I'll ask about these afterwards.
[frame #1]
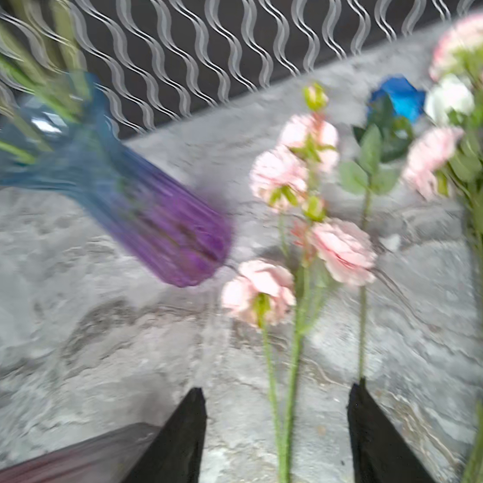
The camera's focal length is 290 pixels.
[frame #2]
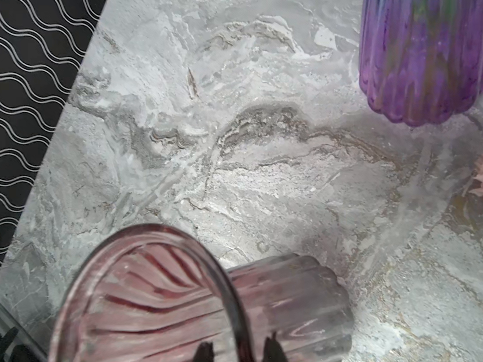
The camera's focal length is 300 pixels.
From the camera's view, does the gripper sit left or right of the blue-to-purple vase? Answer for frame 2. Left.
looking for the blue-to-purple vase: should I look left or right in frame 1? Left.
